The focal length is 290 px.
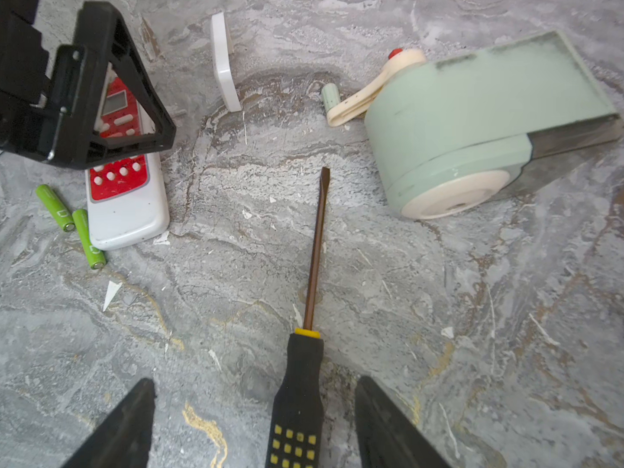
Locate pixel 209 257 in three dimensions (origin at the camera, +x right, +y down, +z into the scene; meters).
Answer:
(-0.068, 0.015, 0.182)

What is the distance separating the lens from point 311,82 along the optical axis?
217 millimetres

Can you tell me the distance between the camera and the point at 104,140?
4.52 inches

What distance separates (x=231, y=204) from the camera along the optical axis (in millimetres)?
192

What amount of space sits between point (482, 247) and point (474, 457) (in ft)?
0.33

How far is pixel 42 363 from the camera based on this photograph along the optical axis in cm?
16.0

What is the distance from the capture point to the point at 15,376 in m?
0.16

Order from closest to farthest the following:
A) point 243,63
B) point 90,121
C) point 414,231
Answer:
point 90,121
point 414,231
point 243,63

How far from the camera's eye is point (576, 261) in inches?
7.40

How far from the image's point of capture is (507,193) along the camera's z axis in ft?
0.59

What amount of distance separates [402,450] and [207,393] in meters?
0.13

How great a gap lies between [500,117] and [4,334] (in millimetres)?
312

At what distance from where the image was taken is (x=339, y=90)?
0.21 m

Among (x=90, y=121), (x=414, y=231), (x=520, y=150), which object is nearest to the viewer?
(x=90, y=121)

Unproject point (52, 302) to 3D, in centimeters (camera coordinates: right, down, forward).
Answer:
(-17.8, 4.5, 17.0)

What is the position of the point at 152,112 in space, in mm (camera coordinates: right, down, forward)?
(-92, -66, 152)

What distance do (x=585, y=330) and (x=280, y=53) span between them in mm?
243

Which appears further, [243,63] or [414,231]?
[243,63]

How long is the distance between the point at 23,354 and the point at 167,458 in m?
0.12

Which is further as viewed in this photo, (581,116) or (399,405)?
(399,405)

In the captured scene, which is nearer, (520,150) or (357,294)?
(520,150)

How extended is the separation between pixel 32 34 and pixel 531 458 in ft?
0.92

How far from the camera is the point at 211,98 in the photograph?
8.39 inches
